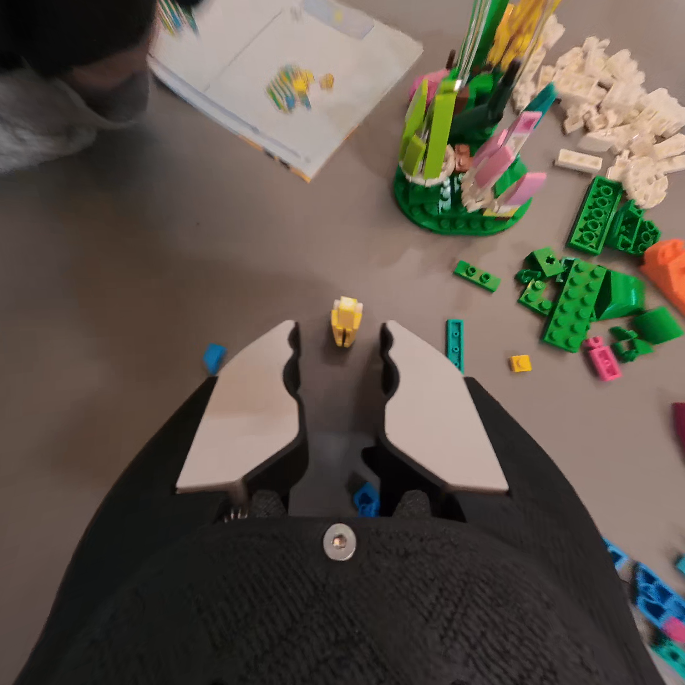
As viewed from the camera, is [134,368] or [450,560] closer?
[450,560]

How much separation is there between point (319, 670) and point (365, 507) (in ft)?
0.34

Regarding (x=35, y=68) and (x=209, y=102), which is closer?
(x=35, y=68)

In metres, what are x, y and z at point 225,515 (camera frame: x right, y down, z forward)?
(-0.025, 0.036, 0.060)

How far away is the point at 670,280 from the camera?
14.8 cm

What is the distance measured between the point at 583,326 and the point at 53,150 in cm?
31.1

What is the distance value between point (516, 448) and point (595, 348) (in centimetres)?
11.8

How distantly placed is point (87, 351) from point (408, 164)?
19.8cm

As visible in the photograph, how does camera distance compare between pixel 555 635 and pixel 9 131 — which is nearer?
pixel 555 635

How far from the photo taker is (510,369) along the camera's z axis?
0.15 meters

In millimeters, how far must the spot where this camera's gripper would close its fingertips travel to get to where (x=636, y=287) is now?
155

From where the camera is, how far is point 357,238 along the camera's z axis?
0.17 meters

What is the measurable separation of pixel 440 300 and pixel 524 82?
15.8 cm

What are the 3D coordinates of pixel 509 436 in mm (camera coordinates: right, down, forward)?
(43, 24, 74)

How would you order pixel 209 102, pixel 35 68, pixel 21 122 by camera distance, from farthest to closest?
pixel 209 102, pixel 21 122, pixel 35 68

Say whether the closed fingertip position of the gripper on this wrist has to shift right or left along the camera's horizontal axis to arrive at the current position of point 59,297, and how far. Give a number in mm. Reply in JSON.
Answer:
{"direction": "left", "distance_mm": 161}

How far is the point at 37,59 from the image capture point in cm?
8.6

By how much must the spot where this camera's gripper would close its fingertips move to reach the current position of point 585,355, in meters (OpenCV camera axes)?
(0.127, 0.015, 0.005)

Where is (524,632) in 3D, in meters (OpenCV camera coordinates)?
(0.026, 0.041, 0.041)

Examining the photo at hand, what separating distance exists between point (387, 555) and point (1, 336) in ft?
0.76

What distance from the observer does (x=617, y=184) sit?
6.47 inches

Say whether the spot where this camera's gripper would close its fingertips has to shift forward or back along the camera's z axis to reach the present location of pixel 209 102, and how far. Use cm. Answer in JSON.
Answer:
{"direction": "forward", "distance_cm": 4.6}

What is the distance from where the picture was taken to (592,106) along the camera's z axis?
0.18 meters

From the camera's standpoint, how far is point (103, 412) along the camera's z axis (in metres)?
0.15

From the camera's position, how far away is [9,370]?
0.16 metres

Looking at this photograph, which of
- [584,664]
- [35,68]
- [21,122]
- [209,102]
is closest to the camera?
[584,664]

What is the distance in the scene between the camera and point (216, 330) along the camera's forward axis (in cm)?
15.8
